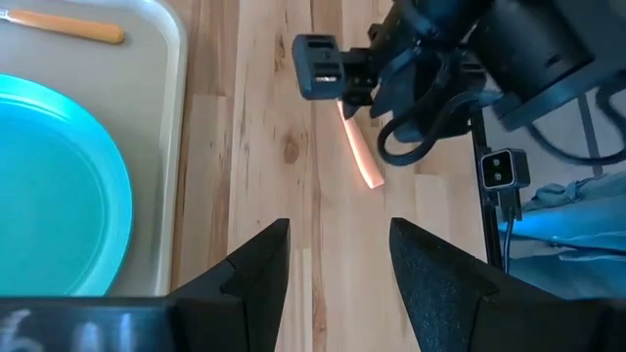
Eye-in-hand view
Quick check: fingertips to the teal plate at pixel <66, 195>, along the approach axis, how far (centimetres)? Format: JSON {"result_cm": 16.6}
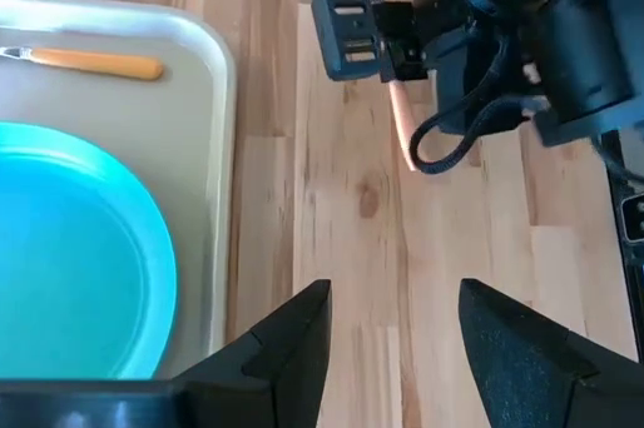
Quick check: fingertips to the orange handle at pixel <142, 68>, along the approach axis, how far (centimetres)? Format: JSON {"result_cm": 27.4}
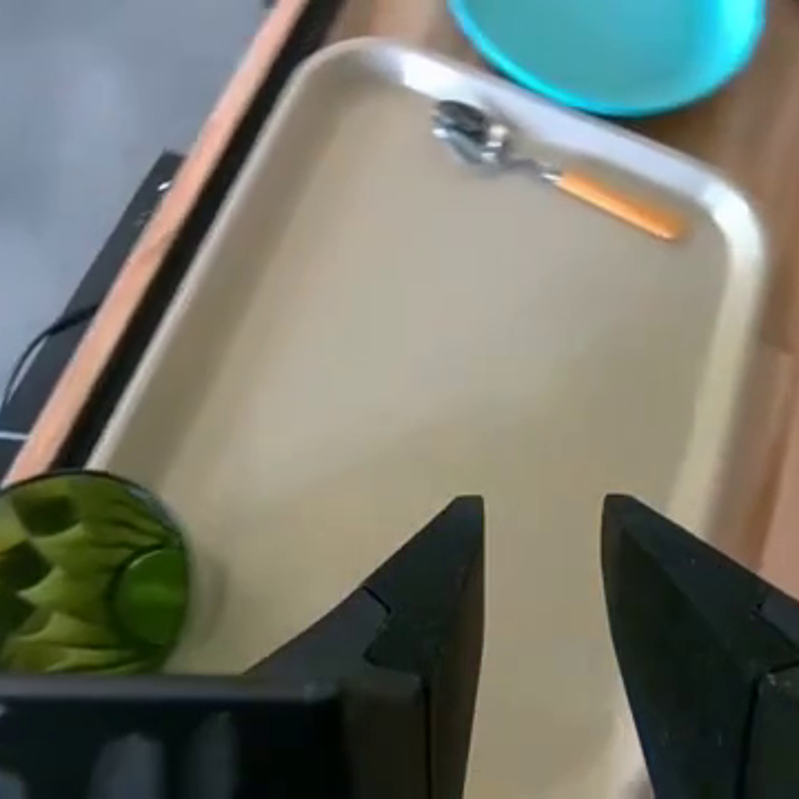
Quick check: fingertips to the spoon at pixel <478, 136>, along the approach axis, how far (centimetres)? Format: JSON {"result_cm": 43.4}
